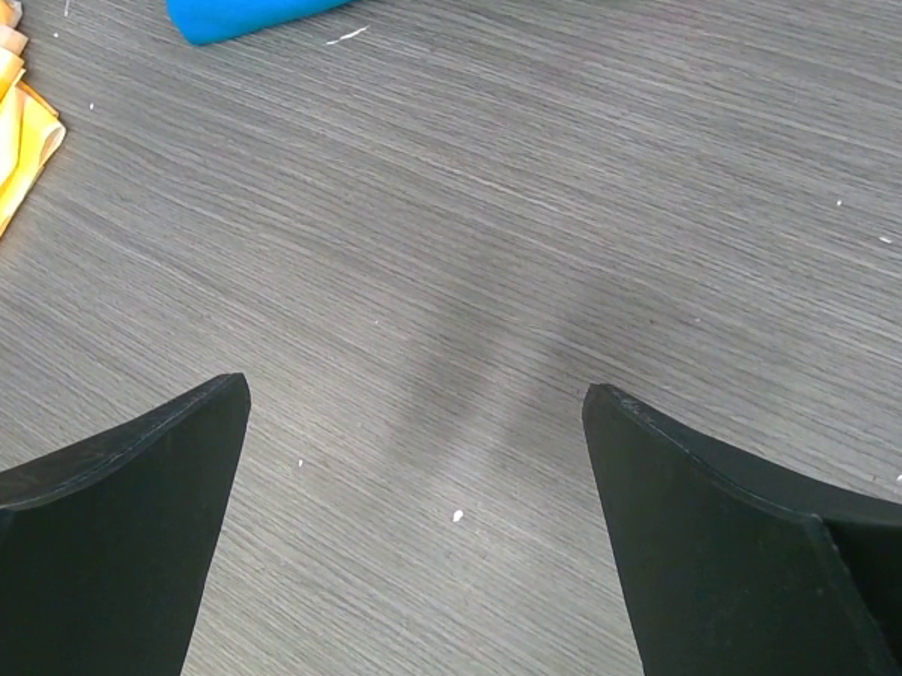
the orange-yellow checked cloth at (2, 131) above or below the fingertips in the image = above
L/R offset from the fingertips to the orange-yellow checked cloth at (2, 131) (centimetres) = left: 24.5
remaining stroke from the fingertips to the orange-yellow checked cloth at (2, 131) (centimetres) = 22.3
